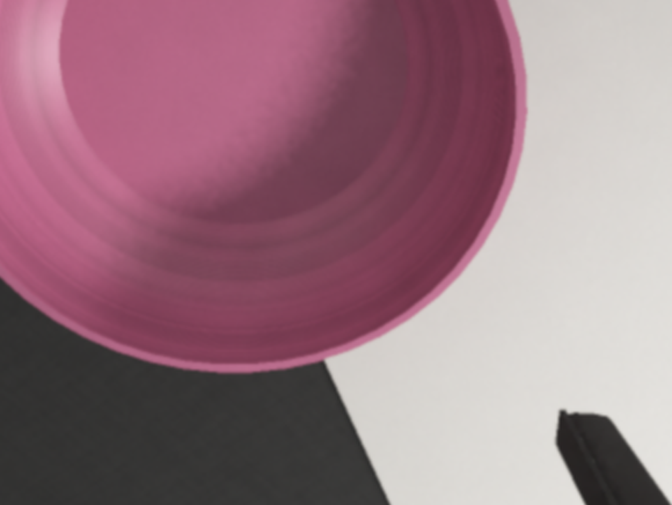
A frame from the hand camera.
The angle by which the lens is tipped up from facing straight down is 32°.
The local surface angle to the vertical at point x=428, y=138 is 48°.
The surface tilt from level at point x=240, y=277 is 46°.
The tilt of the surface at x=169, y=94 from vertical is 90°.
